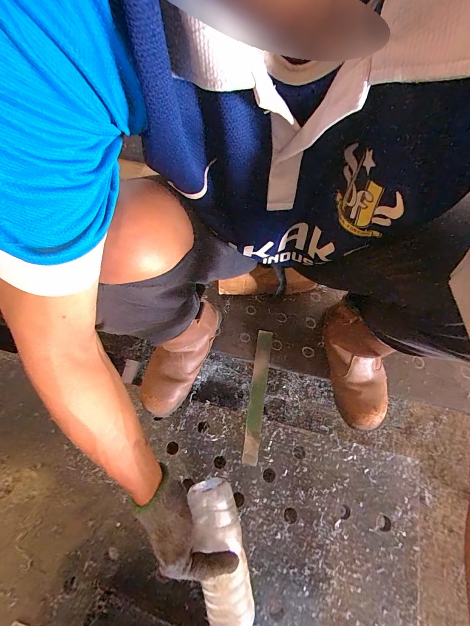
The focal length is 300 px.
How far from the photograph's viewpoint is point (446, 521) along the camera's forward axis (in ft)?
3.981

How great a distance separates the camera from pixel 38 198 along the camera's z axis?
0.583 feet

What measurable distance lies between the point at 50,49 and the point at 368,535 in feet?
2.440

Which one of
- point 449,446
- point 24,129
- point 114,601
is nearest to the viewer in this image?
point 24,129

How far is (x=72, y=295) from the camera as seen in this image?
0.730 feet

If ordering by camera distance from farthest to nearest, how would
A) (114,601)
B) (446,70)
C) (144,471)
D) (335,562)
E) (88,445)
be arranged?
(335,562), (114,601), (144,471), (88,445), (446,70)

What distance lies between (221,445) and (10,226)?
54.6 centimetres

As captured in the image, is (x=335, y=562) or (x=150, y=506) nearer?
(x=150, y=506)

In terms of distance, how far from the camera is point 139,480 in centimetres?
34.5

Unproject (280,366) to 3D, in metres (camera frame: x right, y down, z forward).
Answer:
(0.102, 0.119, 0.665)

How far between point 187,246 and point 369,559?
62.6 cm

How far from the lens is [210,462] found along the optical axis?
1.954 ft

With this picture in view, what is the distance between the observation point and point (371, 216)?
0.755 ft

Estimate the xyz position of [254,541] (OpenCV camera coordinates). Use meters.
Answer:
(0.035, 0.415, 0.539)

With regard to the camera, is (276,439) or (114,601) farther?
(276,439)

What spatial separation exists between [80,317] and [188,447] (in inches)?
18.20

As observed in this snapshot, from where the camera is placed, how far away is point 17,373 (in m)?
0.666

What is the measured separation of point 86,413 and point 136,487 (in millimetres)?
131

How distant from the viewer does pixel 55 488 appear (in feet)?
1.905

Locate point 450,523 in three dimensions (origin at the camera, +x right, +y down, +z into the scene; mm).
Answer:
(871, 849, 1202)

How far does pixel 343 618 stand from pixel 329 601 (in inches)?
1.20

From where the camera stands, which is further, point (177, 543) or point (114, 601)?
point (114, 601)

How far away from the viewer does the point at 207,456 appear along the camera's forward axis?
60.1 centimetres
